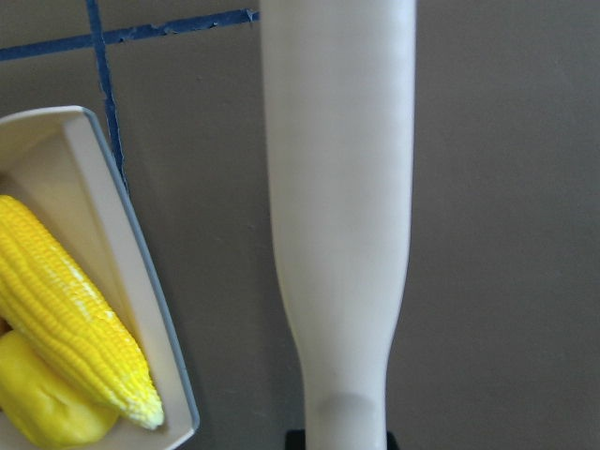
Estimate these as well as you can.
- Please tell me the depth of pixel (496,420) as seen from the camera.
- 377 millimetres
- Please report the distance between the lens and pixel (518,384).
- 369 millimetres
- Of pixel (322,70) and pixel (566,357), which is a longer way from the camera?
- pixel (566,357)
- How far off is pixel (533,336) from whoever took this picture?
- 359 millimetres
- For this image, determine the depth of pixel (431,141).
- 340 millimetres
